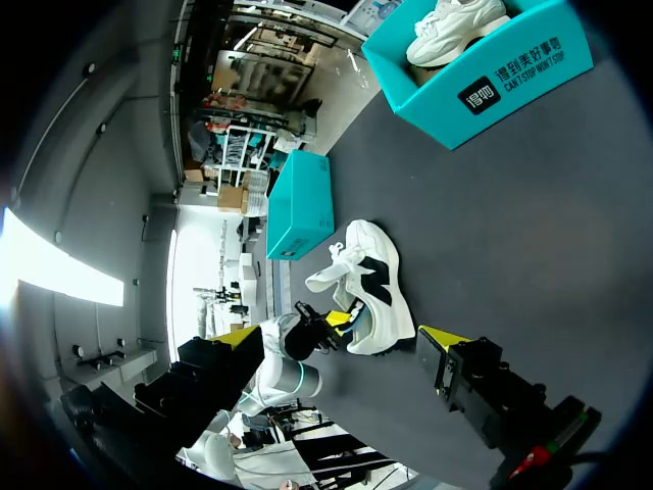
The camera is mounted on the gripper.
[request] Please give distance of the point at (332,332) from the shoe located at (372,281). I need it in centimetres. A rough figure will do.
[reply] Around 14 centimetres.
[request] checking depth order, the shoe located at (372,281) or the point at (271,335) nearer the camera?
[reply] The shoe located at (372,281) is closer to the camera.
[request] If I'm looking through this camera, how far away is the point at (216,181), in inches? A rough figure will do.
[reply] 172 inches.
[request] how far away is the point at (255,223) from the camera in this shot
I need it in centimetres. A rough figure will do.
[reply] Roughly 356 centimetres from the viewpoint.
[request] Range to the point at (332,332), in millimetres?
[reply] Its depth is about 423 millimetres.
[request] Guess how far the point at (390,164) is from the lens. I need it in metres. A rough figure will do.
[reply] About 0.45 metres from the camera.
